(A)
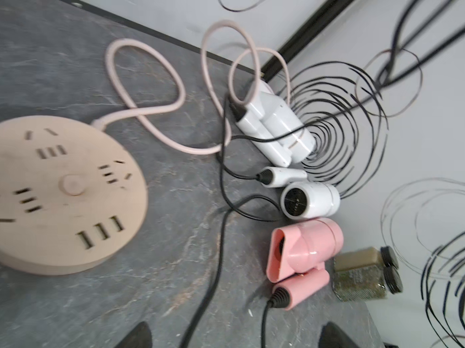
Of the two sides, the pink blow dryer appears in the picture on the right.
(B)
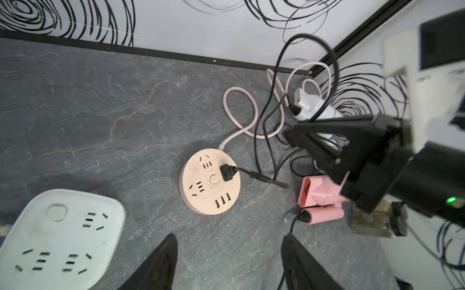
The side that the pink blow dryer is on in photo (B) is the right.
